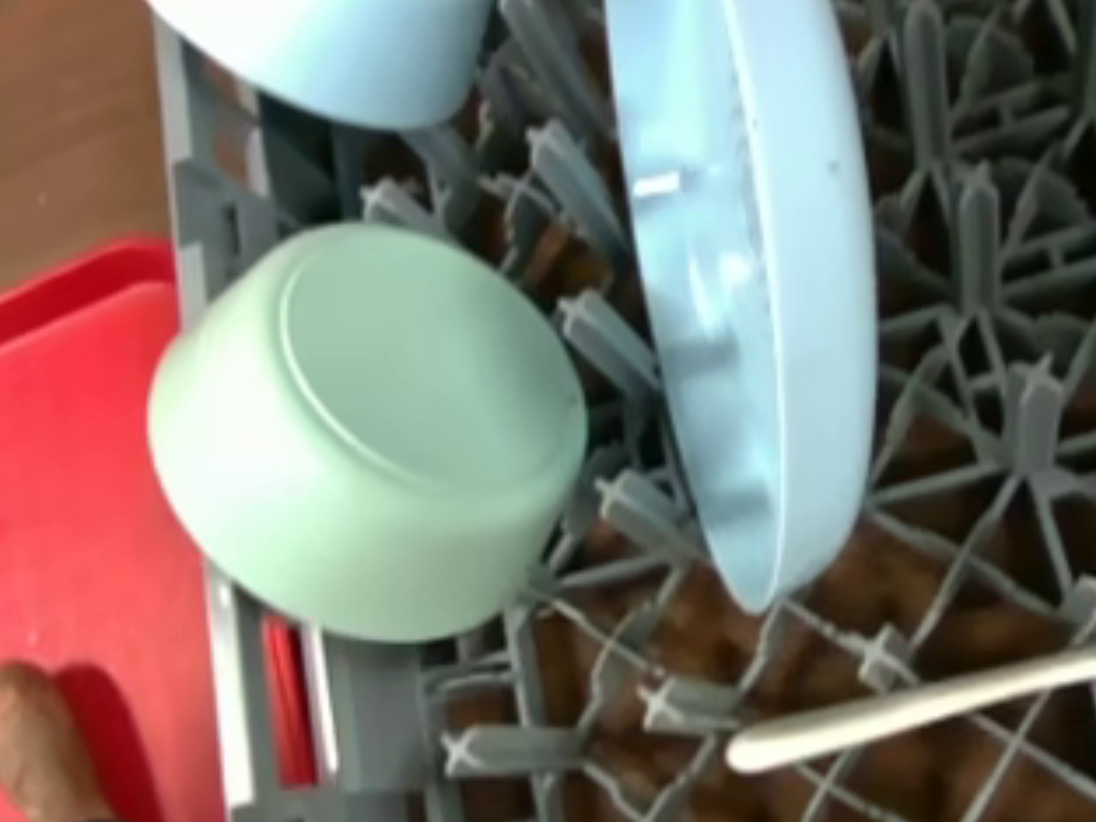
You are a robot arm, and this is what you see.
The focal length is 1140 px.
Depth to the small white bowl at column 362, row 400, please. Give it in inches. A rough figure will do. 11 in
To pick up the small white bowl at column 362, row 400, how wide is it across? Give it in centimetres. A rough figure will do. 10 cm
